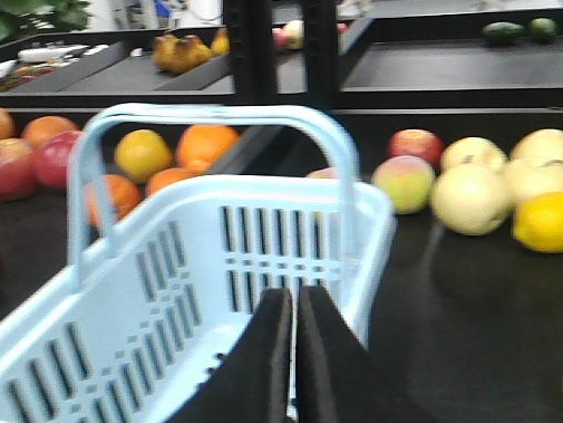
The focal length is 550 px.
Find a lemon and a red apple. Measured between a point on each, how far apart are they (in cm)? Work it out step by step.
Lemon: at (552, 221), depth ≈ 57.5 cm
Red apple: at (5, 173), depth ≈ 82.7 cm
Offset across the image ≈ 69.9 cm
Depth offset = 82.7 − 57.5 = 25.2 cm
Distance = √(offset across the image² + depth offset²) = √(69.9² + 25.2²) = 74.3 cm
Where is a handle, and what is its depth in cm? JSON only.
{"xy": [333, 141], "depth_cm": 30.8}
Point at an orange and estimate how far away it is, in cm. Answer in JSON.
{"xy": [202, 143], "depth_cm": 81.3}
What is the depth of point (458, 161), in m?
0.705
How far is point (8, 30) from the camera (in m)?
2.612
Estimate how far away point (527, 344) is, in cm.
48.2
